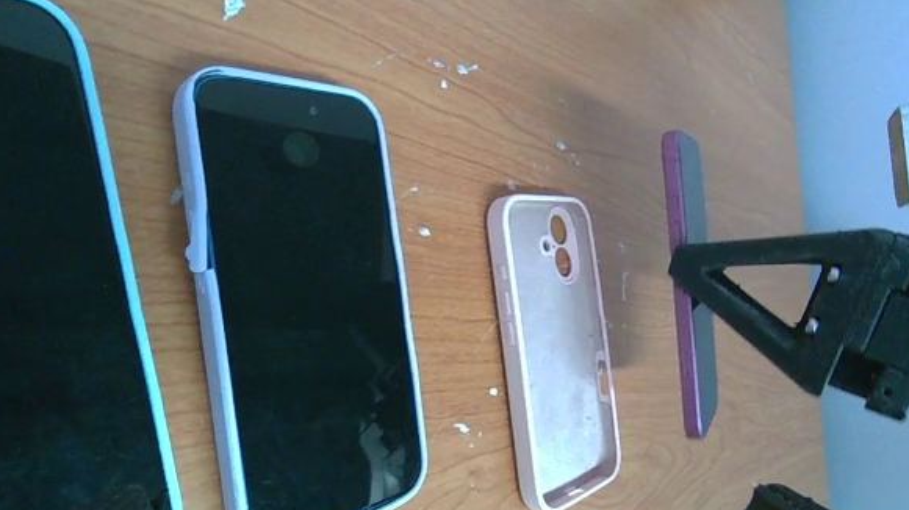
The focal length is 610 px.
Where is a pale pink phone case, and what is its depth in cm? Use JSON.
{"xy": [551, 319], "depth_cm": 31.2}
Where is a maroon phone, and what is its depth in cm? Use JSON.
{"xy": [681, 149], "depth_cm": 28.7}
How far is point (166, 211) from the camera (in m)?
0.182
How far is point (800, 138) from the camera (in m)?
0.732
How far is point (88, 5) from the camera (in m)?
0.171
